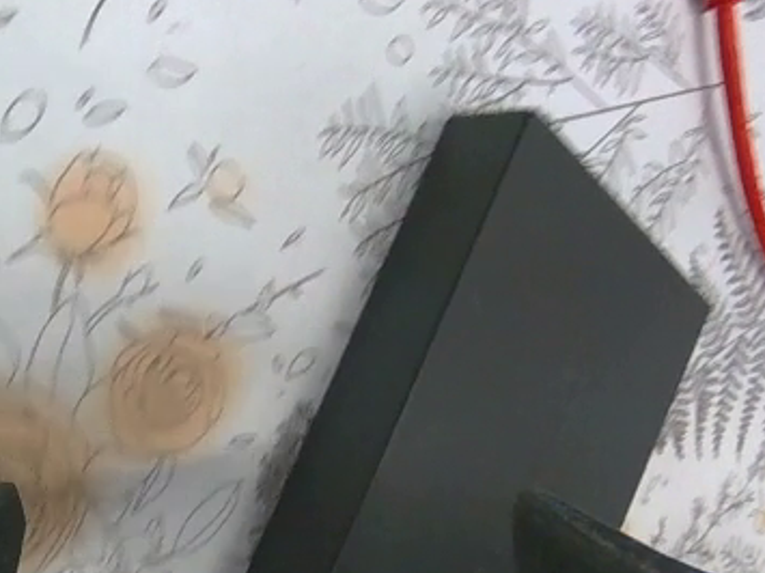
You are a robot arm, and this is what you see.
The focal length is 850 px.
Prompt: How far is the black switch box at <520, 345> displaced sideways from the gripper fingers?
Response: Right 59 mm.

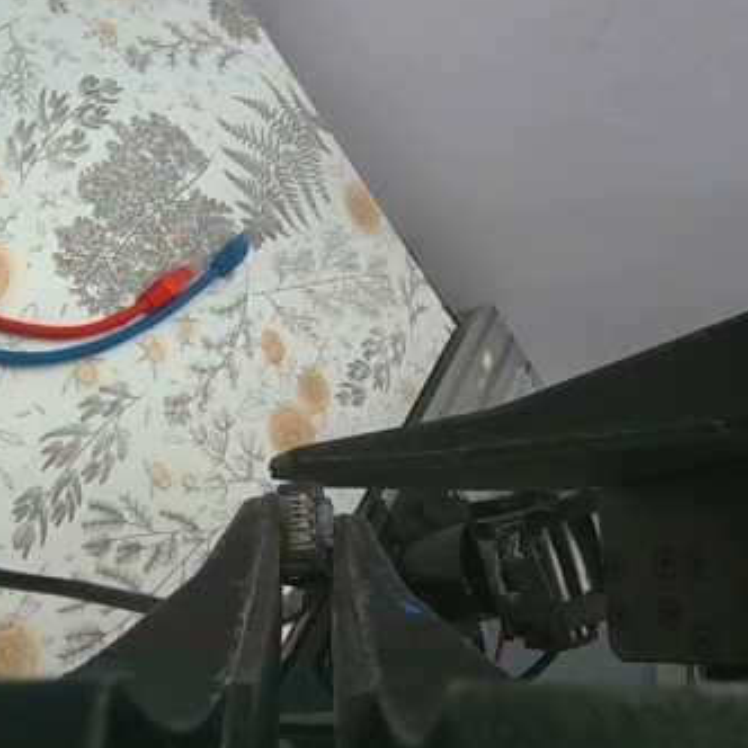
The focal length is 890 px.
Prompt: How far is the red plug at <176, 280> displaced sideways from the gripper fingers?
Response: Left 74 mm.

